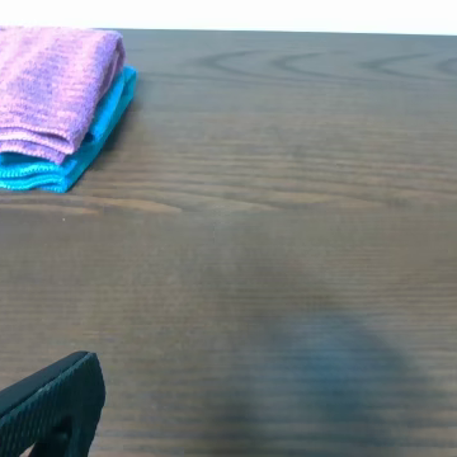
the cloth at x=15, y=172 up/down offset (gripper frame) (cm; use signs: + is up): -3
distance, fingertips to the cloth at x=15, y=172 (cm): 31
